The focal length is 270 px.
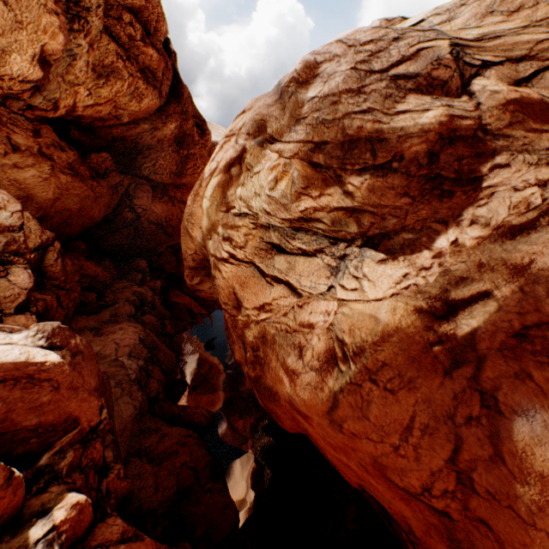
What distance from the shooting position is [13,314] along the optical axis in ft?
58.3

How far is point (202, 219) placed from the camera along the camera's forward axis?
16.0m

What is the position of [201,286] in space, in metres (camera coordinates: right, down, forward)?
(-5.03, 0.79, 18.84)

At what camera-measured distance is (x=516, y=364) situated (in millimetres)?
7746

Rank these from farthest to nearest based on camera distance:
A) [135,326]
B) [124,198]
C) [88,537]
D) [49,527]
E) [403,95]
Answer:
1. [124,198]
2. [135,326]
3. [403,95]
4. [88,537]
5. [49,527]

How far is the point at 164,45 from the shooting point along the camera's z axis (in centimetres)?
2498

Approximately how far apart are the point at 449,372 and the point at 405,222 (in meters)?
5.31

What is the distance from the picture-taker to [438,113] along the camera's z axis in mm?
9883

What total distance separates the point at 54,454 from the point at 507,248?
15441 millimetres

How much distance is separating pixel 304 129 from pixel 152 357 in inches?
855

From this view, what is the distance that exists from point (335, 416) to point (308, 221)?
25.3 ft

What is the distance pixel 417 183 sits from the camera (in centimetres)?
1026

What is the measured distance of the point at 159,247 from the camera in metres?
36.4

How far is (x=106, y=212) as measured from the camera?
30.8 m

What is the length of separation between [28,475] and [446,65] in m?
20.5

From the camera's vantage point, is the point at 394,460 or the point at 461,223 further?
the point at 461,223

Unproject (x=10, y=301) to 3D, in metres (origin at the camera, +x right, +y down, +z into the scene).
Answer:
(-17.10, 1.75, 17.80)

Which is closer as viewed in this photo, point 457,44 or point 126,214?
point 457,44

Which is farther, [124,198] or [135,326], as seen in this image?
[124,198]

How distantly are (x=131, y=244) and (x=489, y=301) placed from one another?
117ft

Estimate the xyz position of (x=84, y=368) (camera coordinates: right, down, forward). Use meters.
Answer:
(-6.80, 3.36, 9.82)

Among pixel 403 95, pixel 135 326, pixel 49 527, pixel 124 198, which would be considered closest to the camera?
pixel 49 527

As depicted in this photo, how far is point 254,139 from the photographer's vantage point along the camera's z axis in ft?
48.8
